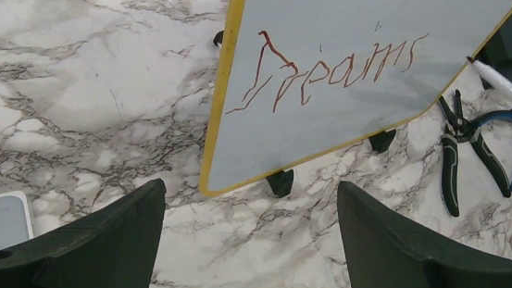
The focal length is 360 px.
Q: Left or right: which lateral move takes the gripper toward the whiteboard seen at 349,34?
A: right
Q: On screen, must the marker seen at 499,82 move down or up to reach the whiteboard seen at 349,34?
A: up
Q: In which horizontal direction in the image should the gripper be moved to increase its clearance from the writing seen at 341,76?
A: left
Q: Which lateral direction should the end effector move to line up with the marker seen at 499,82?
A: right
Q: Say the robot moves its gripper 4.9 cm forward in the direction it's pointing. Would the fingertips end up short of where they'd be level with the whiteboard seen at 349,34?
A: yes
